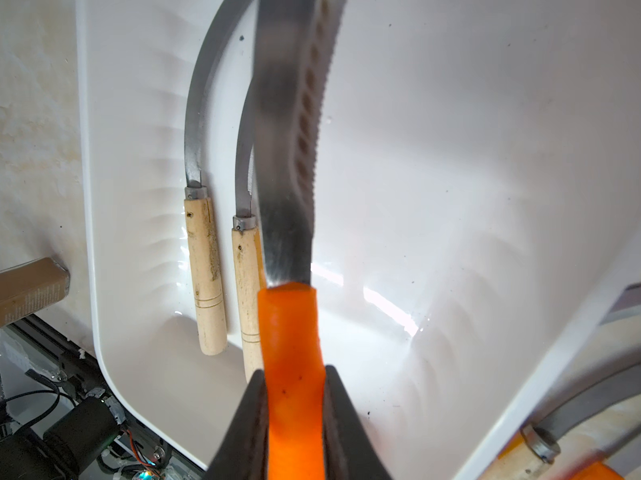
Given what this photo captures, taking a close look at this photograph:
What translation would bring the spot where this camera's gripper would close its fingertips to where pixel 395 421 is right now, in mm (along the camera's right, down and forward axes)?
(61, 73, 106)

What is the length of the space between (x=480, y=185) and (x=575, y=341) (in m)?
0.079

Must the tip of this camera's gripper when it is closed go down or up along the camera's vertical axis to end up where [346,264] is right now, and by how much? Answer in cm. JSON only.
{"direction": "up", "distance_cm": 3.3}

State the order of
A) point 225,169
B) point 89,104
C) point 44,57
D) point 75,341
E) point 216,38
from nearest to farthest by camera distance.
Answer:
1. point 89,104
2. point 216,38
3. point 225,169
4. point 44,57
5. point 75,341

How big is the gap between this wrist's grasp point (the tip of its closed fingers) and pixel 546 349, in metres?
0.093

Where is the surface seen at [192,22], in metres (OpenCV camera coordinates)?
(-0.087, -0.138, 0.171)

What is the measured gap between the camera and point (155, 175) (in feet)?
0.646

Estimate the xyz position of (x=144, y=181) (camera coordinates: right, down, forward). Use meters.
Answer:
(-0.132, -0.041, 0.188)

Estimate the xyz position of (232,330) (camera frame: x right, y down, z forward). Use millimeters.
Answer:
(-82, 78, 244)

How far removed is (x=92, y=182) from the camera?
15.4 centimetres

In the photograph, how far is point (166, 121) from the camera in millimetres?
190

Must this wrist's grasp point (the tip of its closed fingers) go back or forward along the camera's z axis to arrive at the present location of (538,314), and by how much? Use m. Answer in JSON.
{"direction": "forward", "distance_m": 0.019}

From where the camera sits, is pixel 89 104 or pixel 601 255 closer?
pixel 601 255

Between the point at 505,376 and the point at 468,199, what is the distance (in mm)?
83

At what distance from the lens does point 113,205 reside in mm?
171

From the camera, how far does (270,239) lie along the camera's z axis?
0.222 feet

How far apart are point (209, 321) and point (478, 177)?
8.44 inches

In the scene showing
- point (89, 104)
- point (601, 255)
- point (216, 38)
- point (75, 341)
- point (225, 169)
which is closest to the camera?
point (601, 255)

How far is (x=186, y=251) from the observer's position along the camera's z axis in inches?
9.17

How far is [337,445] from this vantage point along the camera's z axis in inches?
2.69

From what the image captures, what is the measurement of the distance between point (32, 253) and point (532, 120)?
1.684 feet

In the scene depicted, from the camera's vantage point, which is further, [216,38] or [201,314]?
[201,314]

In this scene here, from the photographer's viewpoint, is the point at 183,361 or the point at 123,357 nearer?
the point at 123,357

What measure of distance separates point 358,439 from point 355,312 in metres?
0.136

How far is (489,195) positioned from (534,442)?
14.9 centimetres

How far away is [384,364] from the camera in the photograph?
0.677 feet

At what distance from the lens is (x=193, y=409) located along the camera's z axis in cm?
22.2
